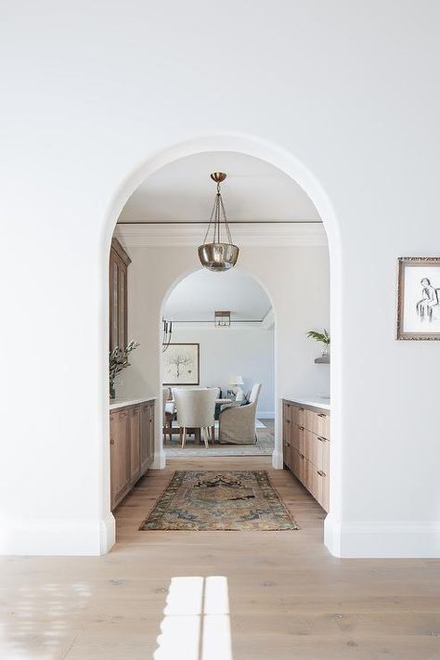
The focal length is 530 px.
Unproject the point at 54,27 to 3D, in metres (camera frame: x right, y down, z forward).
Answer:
(-0.96, -1.75, 3.05)

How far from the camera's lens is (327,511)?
12.3 feet

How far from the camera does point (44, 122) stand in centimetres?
306

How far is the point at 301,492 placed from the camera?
4.64 m

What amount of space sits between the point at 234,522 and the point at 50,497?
4.30ft

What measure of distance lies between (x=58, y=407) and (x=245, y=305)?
8.95 m

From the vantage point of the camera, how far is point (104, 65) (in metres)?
3.04

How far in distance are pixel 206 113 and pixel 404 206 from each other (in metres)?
1.25

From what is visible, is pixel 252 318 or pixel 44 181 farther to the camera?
pixel 252 318

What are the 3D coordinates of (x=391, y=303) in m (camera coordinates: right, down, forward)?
(0.98, -0.15, 3.01)

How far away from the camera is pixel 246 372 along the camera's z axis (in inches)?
546

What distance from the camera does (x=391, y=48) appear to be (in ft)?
9.96

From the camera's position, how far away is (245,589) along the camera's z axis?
2.50 meters

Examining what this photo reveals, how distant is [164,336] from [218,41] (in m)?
9.74

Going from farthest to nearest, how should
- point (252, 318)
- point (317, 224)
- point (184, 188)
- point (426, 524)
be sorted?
point (252, 318) → point (317, 224) → point (184, 188) → point (426, 524)

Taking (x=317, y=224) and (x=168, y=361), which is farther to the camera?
(x=168, y=361)

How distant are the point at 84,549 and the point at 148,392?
3.15 metres

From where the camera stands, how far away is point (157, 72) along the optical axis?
9.96 ft

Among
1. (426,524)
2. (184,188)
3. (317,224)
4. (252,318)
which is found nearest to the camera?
(426,524)

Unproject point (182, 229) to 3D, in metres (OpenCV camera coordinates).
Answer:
(-0.42, -1.13, 5.96)

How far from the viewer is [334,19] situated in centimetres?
304

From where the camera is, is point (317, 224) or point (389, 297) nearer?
point (389, 297)

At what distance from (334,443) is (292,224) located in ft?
11.1
